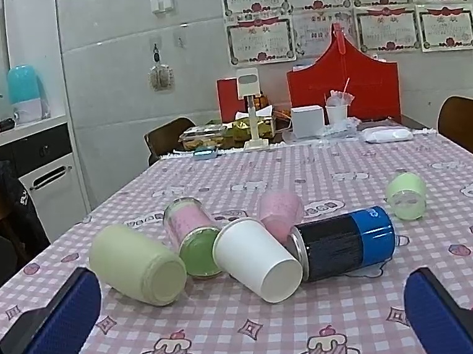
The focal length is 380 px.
Starting at the small light green cup located at (405, 192) in the picture, which direction, left or right, leads horizontally to the pale green cup located at (127, 259)?
Left

From the camera's view, the small light green cup located at (405, 192) is not on which side of the pale green cup located at (127, 259): right or left?
Left

